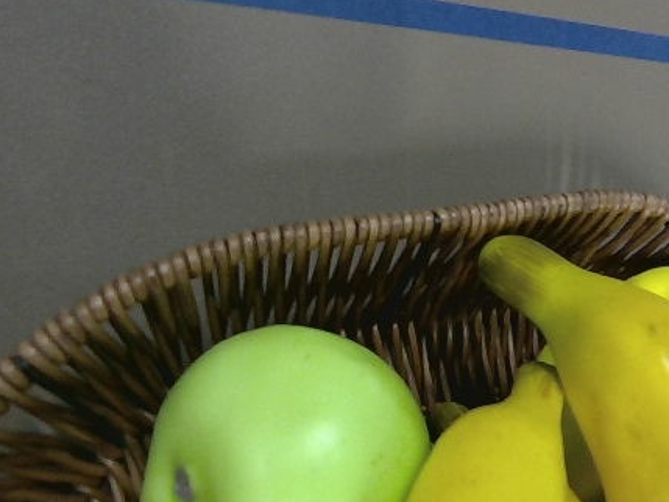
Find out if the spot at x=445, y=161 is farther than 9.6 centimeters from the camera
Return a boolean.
true

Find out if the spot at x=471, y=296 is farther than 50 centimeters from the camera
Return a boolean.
false

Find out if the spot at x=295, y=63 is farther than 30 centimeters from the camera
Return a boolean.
false

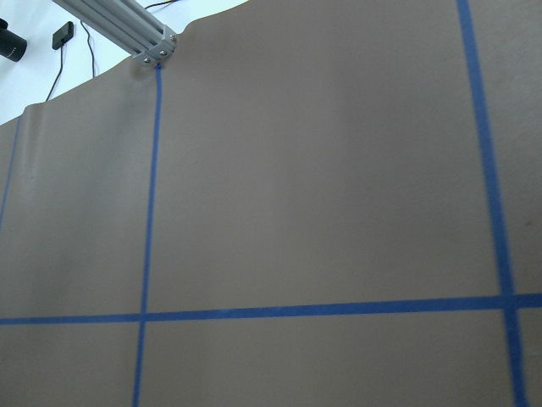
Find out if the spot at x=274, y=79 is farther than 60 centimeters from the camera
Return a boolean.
false

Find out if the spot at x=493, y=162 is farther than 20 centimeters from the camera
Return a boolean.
true

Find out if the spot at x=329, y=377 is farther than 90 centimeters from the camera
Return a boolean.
false

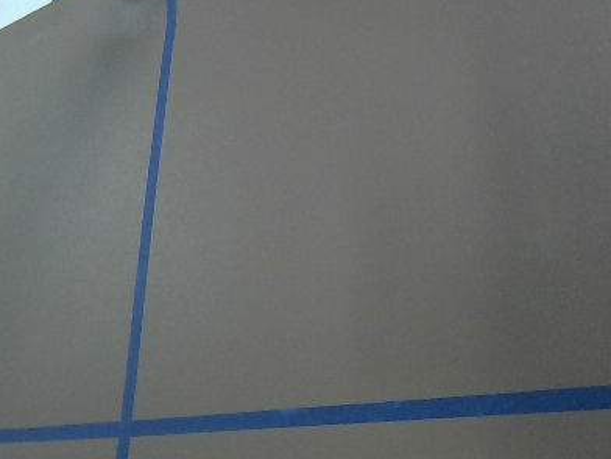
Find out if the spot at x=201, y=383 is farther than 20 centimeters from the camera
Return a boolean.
true

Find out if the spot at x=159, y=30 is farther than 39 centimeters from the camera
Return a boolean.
true

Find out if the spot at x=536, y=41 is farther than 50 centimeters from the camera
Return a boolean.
false

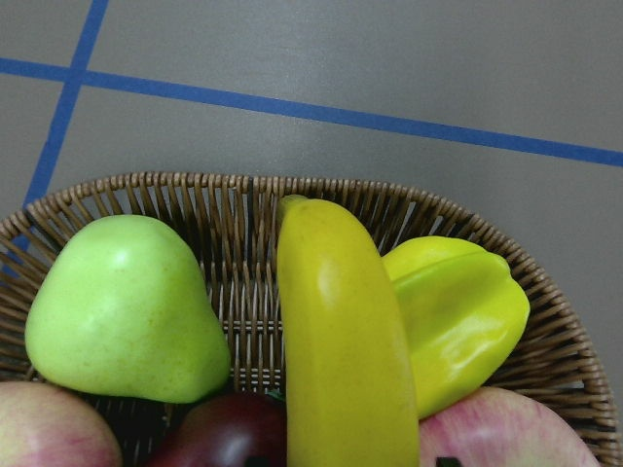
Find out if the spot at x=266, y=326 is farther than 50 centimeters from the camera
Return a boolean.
false

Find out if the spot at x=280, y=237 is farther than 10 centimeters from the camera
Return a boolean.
true

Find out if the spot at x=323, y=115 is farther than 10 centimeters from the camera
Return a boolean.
true

